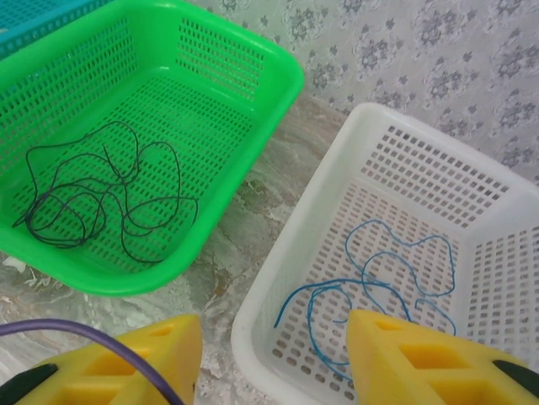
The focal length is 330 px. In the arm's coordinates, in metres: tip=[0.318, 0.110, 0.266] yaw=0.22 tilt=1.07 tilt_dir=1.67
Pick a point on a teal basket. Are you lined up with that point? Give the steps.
Teal basket: at (32, 27)
Where the gripper would land if lowered vertically: (213, 400)
Gap right in the image ≈ -0.226 m
Gap up in the image ≈ 0.326 m
Image right, in the arm's axes = (cos(yaw), sin(yaw)) = (cos(0.22), sin(0.22)) = (0.976, 0.218)
Image up, in the arm's axes = (-sin(yaw), cos(yaw)) = (-0.218, 0.976)
Move = gap right × image right + gap up × image up = -0.226 × (0.976, 0.218) + 0.326 × (-0.218, 0.976) = (-0.292, 0.269) m
New position = tip + move = (0.318, 0.110) + (-0.292, 0.269) = (0.026, 0.379) m
Length of the move = √((-0.292)² + 0.269²) = 0.397 m
Lined up (within 0.02 m)? 0.397 ≥ 0.02, so no
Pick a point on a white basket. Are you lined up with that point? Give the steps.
White basket: at (392, 169)
Where the gripper would land if lowered vertically: (213, 400)
Gap right in the image ≈ 0.211 m
Gap up in the image ≈ 0.264 m
Image right, in the arm's axes = (cos(yaw), sin(yaw)) = (cos(0.22), sin(0.22)) = (0.976, 0.218)
Image up, in the arm's axes = (-sin(yaw), cos(yaw)) = (-0.218, 0.976)
Move = gap right × image right + gap up × image up = 0.211 × (0.976, 0.218) + 0.264 × (-0.218, 0.976) = (0.148, 0.304) m
New position = tip + move = (0.318, 0.110) + (0.148, 0.304) = (0.466, 0.414) m
Length of the move = √(0.148² + 0.304²) = 0.338 m
Lined up (within 0.02 m)? 0.338 ≥ 0.02, so no
